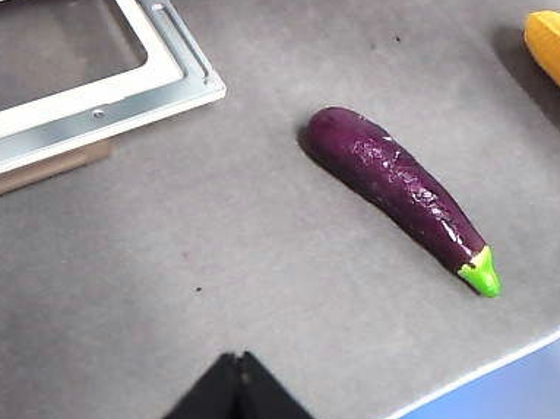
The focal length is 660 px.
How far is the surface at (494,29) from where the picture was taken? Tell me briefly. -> Roughly 57.6 cm.
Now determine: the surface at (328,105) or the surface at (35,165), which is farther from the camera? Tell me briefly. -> Farther: the surface at (328,105)
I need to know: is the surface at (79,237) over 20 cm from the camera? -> yes
